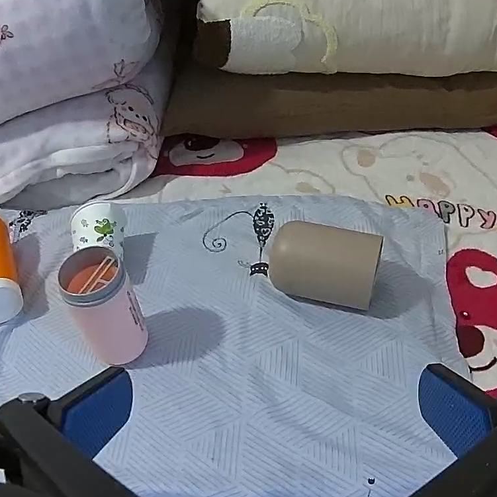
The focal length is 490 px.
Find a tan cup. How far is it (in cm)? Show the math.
Location: (327, 265)
Edge pixels: (266, 252), (376, 275)
Apparent size = √((376 − 266)² + (275 − 252)²) = 112 px
Physical size ≈ 11.0 cm
Distance from the camera = focal length × physical size ÷ apparent size = 490 × 11.0 ÷ 112 = 48.1 cm
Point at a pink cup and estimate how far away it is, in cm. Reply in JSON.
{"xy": [105, 305], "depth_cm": 38.7}
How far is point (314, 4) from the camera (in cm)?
58.5
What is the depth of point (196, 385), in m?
0.442
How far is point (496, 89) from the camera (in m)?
0.680
